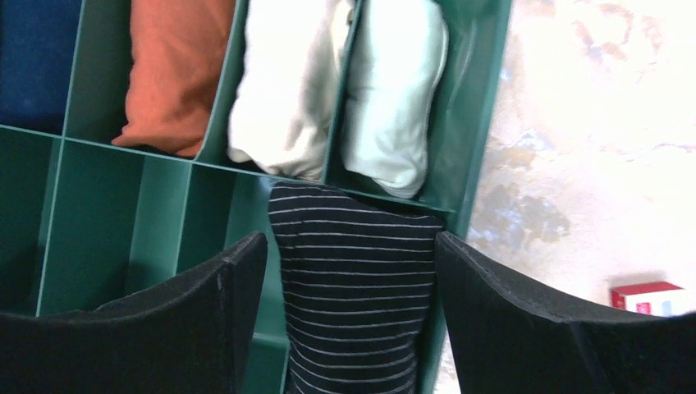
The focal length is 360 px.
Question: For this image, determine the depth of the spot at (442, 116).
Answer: roughly 7.7 inches

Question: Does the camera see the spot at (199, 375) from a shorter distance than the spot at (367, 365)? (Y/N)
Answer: Y

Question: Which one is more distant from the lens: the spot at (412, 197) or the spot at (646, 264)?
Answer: the spot at (646, 264)

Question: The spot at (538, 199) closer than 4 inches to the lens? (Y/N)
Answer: N

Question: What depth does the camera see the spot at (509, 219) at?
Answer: roughly 9.0 inches

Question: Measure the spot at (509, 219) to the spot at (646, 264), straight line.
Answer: roughly 3.8 inches

